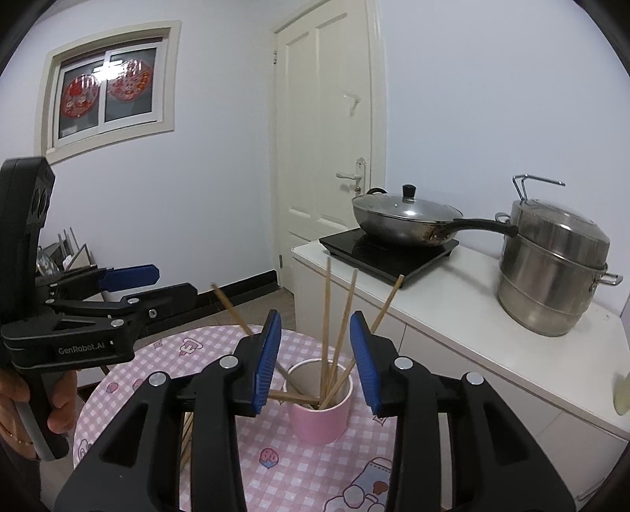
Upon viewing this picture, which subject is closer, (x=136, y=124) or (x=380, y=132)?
(x=380, y=132)

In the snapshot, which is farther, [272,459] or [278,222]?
[278,222]

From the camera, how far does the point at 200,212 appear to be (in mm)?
1493

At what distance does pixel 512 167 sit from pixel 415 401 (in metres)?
0.814

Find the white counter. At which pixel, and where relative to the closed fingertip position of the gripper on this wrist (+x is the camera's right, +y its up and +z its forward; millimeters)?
(453, 299), offset (305, -58, 336)

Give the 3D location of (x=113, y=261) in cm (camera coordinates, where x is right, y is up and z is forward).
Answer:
(-130.9, -3.0, 119.6)

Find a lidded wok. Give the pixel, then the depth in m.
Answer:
(406,221), 0.519 m

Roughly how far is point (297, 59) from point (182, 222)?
1.286 metres

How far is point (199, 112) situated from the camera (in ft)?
4.088

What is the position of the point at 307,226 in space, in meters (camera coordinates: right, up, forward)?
(-0.036, 0.188, 1.499)

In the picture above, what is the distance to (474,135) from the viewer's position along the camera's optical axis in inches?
23.45

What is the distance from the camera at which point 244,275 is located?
6.092 feet

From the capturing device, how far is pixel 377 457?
23.6 cm

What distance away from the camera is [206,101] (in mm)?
1238

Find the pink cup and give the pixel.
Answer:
[320, 410]

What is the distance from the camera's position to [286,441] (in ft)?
0.879

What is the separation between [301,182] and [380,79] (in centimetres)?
78.4

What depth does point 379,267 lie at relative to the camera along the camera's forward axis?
0.533 meters

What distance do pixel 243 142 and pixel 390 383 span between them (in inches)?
68.00
